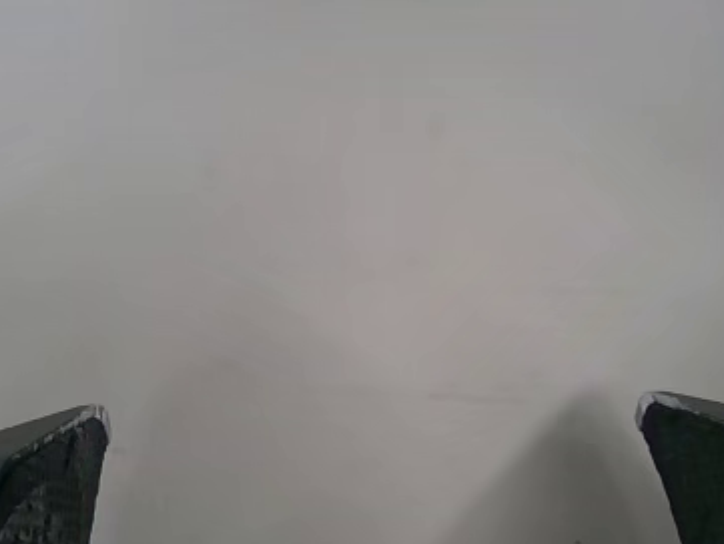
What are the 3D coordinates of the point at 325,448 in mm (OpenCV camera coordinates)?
(-5, 25, 109)

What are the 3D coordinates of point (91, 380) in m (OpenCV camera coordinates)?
(-0.040, 0.016, 0.114)

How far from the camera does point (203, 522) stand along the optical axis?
0.331ft

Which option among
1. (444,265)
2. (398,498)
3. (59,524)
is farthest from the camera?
(444,265)

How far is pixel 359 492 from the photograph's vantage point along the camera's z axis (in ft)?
0.35

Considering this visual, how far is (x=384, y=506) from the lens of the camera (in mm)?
104

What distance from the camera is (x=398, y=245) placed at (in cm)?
13.0

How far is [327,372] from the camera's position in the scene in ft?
0.38

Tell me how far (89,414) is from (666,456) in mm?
74

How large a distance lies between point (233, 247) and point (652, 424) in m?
0.07

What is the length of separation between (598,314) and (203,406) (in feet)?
0.20

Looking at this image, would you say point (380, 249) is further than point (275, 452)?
Yes

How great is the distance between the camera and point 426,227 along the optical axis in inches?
5.21

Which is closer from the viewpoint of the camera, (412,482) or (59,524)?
(59,524)

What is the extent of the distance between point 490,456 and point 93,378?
58 millimetres

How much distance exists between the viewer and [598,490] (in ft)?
0.35

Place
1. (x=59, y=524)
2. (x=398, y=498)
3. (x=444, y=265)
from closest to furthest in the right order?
(x=59, y=524)
(x=398, y=498)
(x=444, y=265)

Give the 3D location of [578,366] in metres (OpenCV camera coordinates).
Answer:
(0.031, 0.014, 0.118)

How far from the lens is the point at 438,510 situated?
104 mm

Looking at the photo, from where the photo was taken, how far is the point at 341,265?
0.13 m

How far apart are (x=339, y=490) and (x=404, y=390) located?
18mm

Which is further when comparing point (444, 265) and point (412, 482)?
point (444, 265)

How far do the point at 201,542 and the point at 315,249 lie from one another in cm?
5.1
